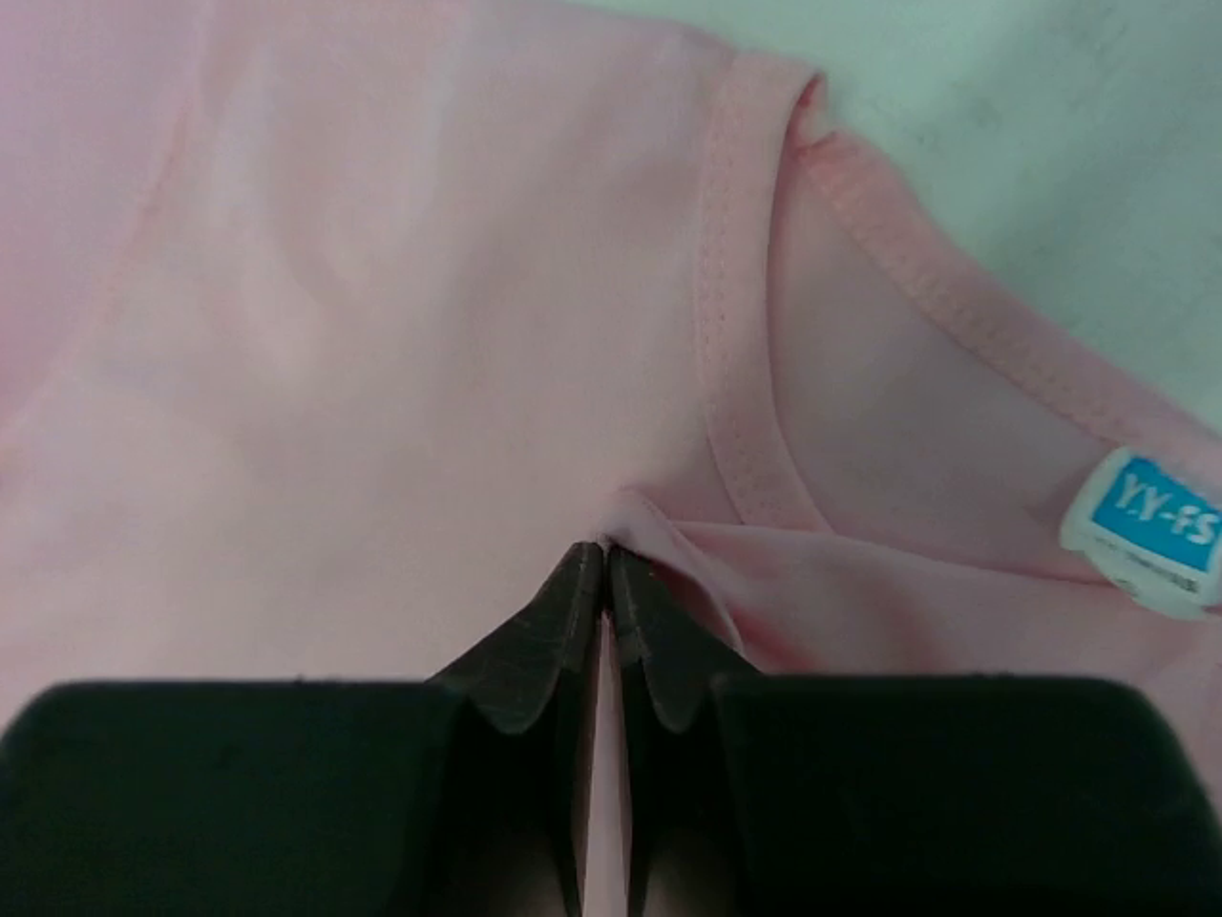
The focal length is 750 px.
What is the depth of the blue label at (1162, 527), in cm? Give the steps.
True size ≈ 2.2 cm
Endpoints: (1121, 589), (1191, 486)
Apparent size = √((1191 - 1121)² + (589 - 486)²) = 125 px
Depth = focal length · true size / apparent size = 750 · 2.2 / 125 = 13.2 cm
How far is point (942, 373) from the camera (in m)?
0.143
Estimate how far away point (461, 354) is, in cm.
16.6
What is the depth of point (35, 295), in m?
0.193
